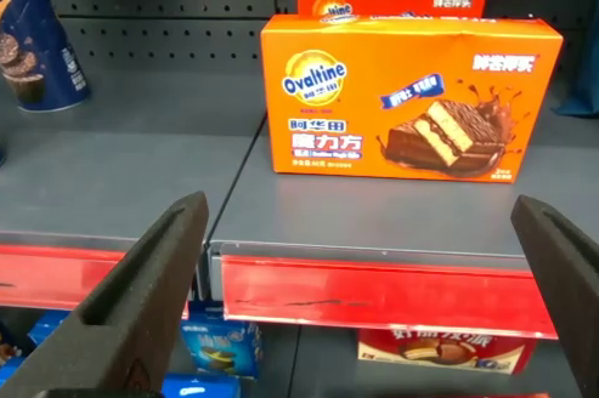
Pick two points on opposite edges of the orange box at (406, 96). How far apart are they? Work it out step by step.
Actual size ≈ 18.4 cm
Opposite edges: (266, 91), (541, 102)
Apparent size = √((541 − 266)² + (102 − 91)²) = 275 px
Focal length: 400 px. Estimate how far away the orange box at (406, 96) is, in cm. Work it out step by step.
Distance from the camera = focal length × actual size / apparent size = 400 × 18.4 / 275 = 26.8 cm
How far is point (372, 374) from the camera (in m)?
0.62
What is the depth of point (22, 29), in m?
0.35
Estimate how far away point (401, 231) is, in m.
0.26
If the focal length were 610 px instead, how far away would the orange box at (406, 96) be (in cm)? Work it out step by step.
Distance from the camera = focal length × actual size / apparent size = 610 × 18.4 / 275 = 40.8 cm
